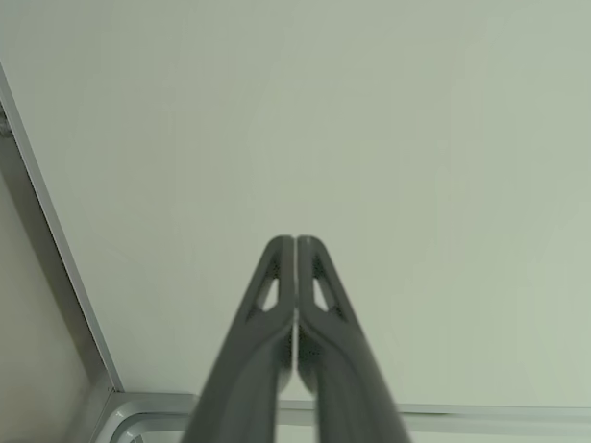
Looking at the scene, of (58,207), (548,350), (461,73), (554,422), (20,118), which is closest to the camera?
(461,73)

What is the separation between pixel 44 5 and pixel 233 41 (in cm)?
22.7

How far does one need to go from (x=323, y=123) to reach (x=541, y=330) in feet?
1.576

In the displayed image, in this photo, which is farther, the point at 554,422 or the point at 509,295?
the point at 554,422

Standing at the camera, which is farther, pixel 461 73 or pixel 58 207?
pixel 58 207

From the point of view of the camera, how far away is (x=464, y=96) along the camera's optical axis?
556 mm

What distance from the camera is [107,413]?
89.4 centimetres

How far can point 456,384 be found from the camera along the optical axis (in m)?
0.828

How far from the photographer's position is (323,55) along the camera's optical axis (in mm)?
546

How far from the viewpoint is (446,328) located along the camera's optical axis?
756 mm

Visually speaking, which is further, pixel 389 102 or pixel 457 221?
pixel 457 221

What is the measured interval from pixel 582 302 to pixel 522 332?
100 millimetres

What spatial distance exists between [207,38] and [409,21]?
0.756ft

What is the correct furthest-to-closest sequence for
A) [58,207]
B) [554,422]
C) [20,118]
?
[554,422] > [58,207] > [20,118]

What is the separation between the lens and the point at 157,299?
76.9 cm

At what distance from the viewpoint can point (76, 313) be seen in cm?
89.1

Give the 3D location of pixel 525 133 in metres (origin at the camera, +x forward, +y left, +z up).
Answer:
(0.571, -0.277, 0.107)

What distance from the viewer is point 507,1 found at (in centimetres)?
49.7

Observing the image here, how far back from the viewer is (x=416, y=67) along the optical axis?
0.544m

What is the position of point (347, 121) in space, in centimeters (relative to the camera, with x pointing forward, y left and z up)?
(58.5, -6.5, 12.4)

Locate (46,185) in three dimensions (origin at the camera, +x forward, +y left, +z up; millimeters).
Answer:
(669, 360, 52)

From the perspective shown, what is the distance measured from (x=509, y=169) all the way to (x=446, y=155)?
0.270 feet

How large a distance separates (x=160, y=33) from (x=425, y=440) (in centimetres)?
83.7
